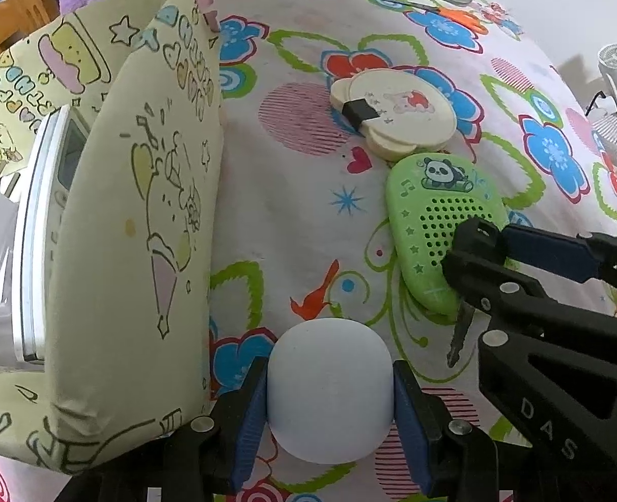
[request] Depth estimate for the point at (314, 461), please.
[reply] The point at (314, 461) sits about 9.3 cm away.
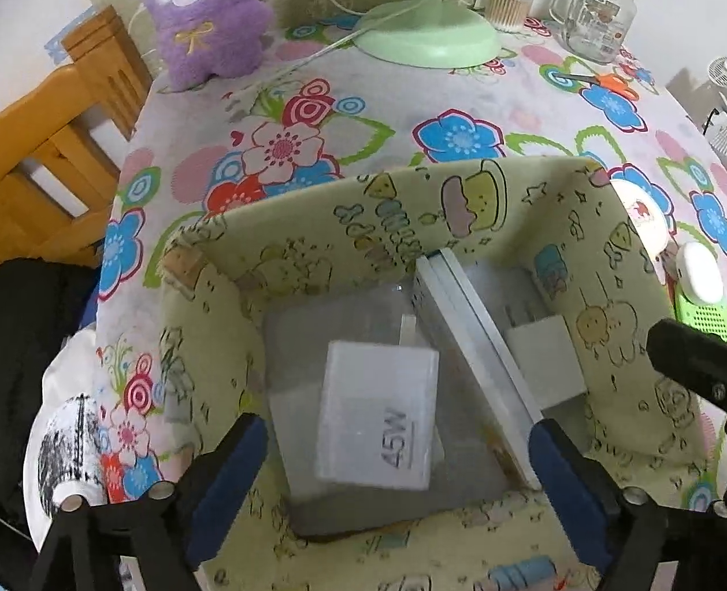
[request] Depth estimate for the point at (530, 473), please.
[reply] The point at (530, 473) sits about 12.6 cm away.
